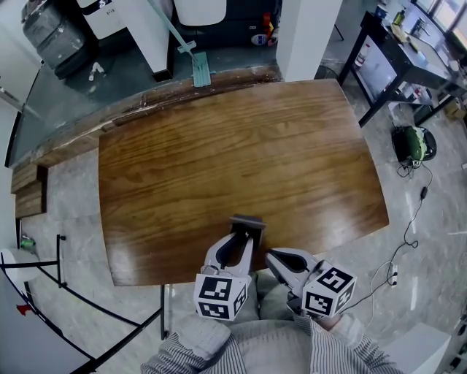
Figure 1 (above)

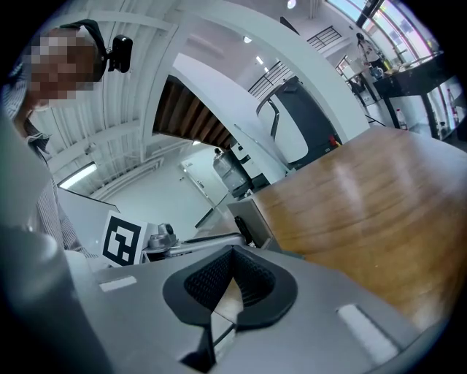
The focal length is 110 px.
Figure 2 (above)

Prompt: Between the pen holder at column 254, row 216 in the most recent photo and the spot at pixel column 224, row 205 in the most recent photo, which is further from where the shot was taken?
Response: When the spot at pixel column 224, row 205 in the most recent photo and the pen holder at column 254, row 216 in the most recent photo are compared by camera distance, the farther is the spot at pixel column 224, row 205 in the most recent photo.

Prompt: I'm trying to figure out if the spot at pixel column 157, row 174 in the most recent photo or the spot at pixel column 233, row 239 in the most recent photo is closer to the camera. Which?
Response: From the camera's viewpoint, the closer of the spot at pixel column 157, row 174 in the most recent photo and the spot at pixel column 233, row 239 in the most recent photo is the spot at pixel column 233, row 239 in the most recent photo.

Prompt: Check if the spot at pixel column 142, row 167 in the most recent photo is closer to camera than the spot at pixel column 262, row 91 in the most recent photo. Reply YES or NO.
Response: YES

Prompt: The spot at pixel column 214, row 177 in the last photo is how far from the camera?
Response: The spot at pixel column 214, row 177 in the last photo has a depth from the camera of 13.9 feet.

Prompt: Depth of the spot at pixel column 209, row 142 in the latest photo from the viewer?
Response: The distance from the camera to the spot at pixel column 209, row 142 in the latest photo comes out to 9.5 feet.

